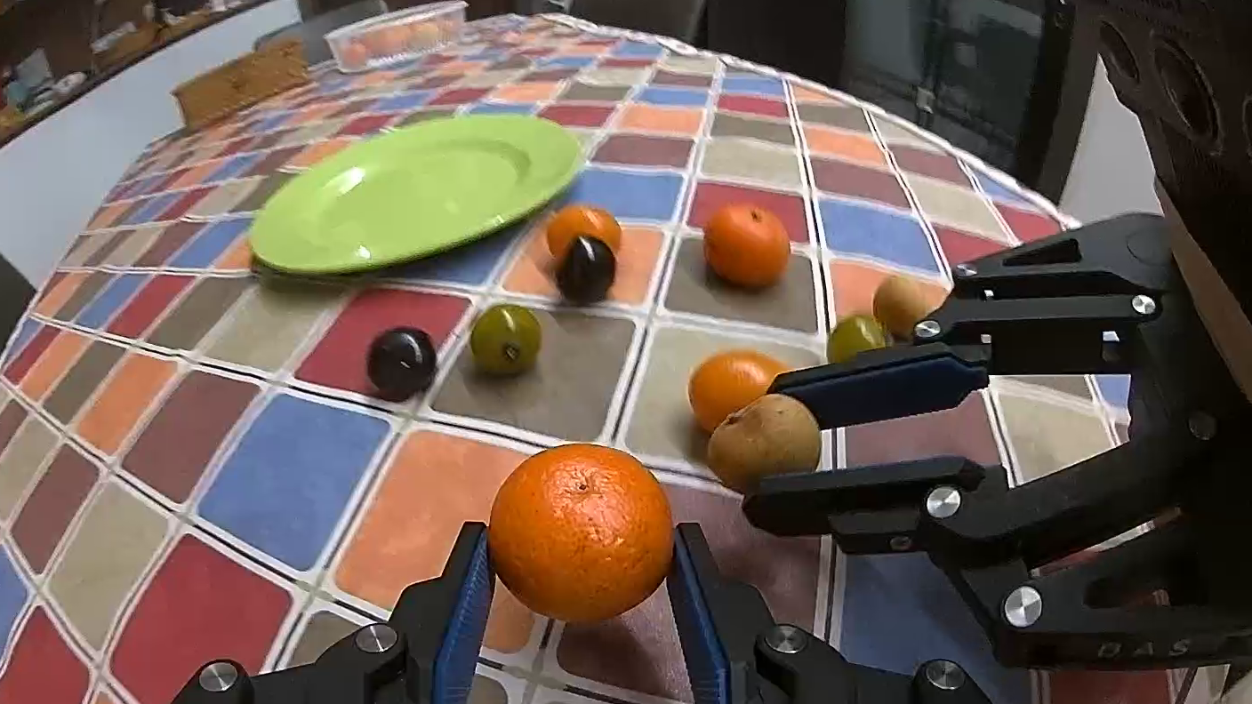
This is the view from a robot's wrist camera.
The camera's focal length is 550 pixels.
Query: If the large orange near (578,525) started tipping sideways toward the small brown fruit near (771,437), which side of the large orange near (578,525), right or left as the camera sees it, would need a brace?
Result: right
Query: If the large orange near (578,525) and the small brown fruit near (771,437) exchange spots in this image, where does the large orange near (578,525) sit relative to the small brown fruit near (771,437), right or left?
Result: right
